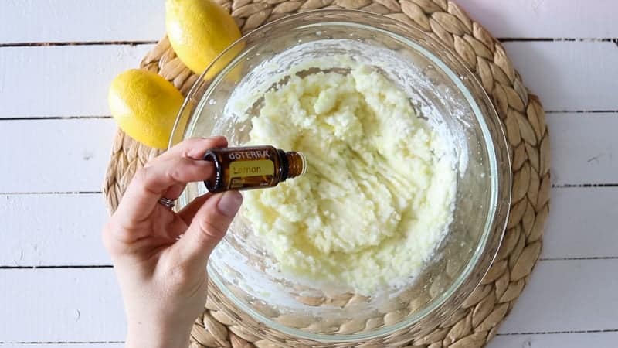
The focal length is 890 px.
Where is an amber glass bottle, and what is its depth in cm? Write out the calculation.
Location: (252, 167)
Edge pixels: (204, 181), (306, 163)
Size in pixels = √((306 − 204)² + (181 − 163)²) = 104 px
Real size ≈ 6.3 cm
Distance from the camera = focal length × real size / size in pixels = 890 × 6.3 / 104 = 53.9 cm
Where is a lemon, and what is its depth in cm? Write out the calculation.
Location: (144, 106)
Edge pixels: (122, 73), (167, 146)
Size in pixels = √((167 − 122)² + (146 − 73)²) = 86 px
Real size ≈ 6.5 cm
Distance from the camera = focal length × real size / size in pixels = 890 × 6.5 / 86 = 67.3 cm
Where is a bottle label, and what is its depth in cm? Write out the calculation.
Location: (251, 173)
Edge pixels: (229, 176), (274, 170)
Size in pixels = √((274 − 229)² + (176 − 170)²) = 45 px
Real size ≈ 2.7 cm
Distance from the camera = focal length × real size / size in pixels = 890 × 2.7 / 45 = 53.4 cm
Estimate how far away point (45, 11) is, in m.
0.745
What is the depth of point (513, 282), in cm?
72.3
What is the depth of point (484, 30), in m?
0.721
